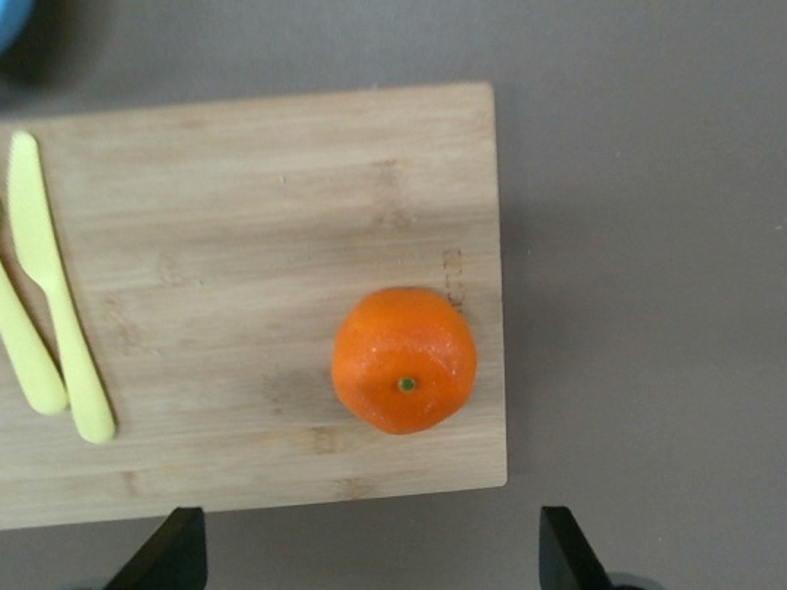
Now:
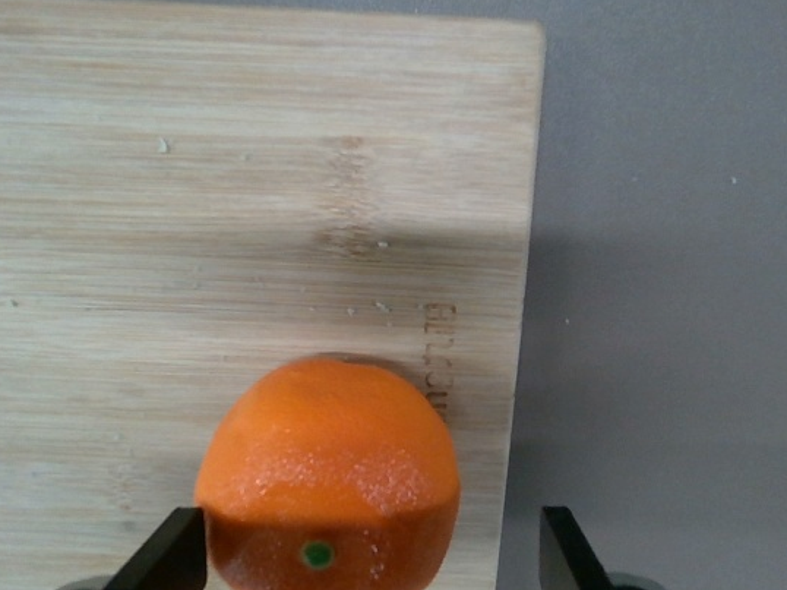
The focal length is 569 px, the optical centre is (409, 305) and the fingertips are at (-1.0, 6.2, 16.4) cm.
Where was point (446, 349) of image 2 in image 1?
[458, 276]
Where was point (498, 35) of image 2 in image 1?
[466, 92]
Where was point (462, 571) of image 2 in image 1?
[484, 414]
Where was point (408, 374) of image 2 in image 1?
[438, 293]
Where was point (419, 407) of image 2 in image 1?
[448, 309]
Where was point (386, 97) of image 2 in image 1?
[406, 135]
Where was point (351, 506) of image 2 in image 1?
[421, 357]
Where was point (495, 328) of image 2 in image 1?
[485, 261]
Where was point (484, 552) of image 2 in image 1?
[496, 400]
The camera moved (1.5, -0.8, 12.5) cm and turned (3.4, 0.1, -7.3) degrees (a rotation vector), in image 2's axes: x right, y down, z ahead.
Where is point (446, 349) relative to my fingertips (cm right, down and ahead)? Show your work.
Match in image 1: (458, 276)
Lens distortion: small
Without the rotation = (458, 276) rotated by (-3.4, -0.1, 7.3) degrees = (458, 316)
Shift in y = 316 - 349 = -33 px
Pixels from centre = 316 - 305 = 11 px
Depth = (focal length × move down - pixels from centre × move ahead) / shift = (569 × (-0.8) - 11 × 12.5) / (-33) = (-455.2 - 137.5) / (-33) = -592.7 / (-33) = 18.0 cm
Right of the camera = (x - centre x) × depth / focal length = (446 - 409) × 18.0 / 569 = 1.2 cm
Down from the camera = (y - centre y) × depth / focal length = (349 - 305) × 18.0 / 569 = 1.4 cm
From the fingertips = (right, down, depth) - fingertips = (1.2, 1.4, 18.0) - (-1.0, 6.2, 16.4) = (2.2, -4.8, 1.6) cm
Would the fingertips close on that exact spot? no
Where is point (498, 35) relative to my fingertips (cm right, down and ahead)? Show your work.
Match in image 1: (466, 92)
Lens distortion: small
Without the rotation = (466, 92) rotated by (-3.4, -0.1, 7.3) degrees = (488, 138)
Shift in y = 138 - 35 = 103 px
Pixels from centre = 138 - 305 = -167 px
Depth = (focal length × move down - pixels from centre × move ahead) / shift = (569 × (-0.8) - (-167) × 12.5) / 103 = (-455.2 - (-2087.5)) / 103 = 1632.3 / 103 = 15.8 cm
Right of the camera = (x - centre x) × depth / focal length = (498 - 409) × 15.8 / 569 = 2.5 cm
Down from the camera = (y - centre y) × depth / focal length = (35 - 305) × 15.8 / 569 = -7.5 cm
From the fingertips = (right, down, depth) - fingertips = (2.5, -7.5, 15.8) - (-1.0, 6.2, 16.4) = (3.5, -13.7, -0.6) cm
Would the fingertips close on that exact spot? no
